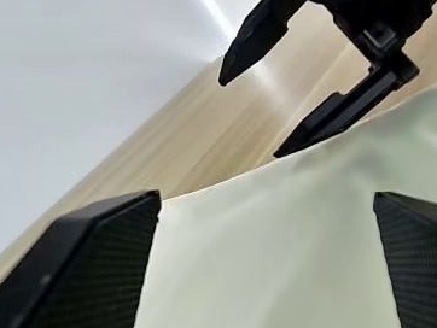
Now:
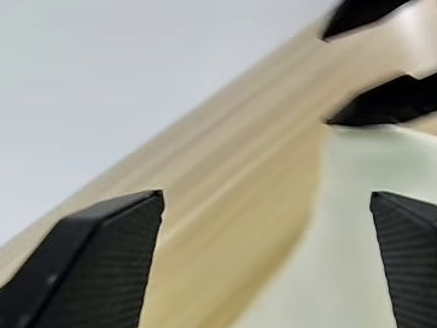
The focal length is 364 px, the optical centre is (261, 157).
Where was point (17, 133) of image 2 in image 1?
out of view
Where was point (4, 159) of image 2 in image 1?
out of view
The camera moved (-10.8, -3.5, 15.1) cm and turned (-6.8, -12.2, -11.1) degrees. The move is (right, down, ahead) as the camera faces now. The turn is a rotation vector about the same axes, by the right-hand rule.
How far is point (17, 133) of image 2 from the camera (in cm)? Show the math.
Same point in image 1: out of view, so can't triangulate
Estimated depth ≈ 46.0 cm
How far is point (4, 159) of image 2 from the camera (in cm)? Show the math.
Same point in image 1: out of view, so can't triangulate
Estimated depth ≈ 45.8 cm
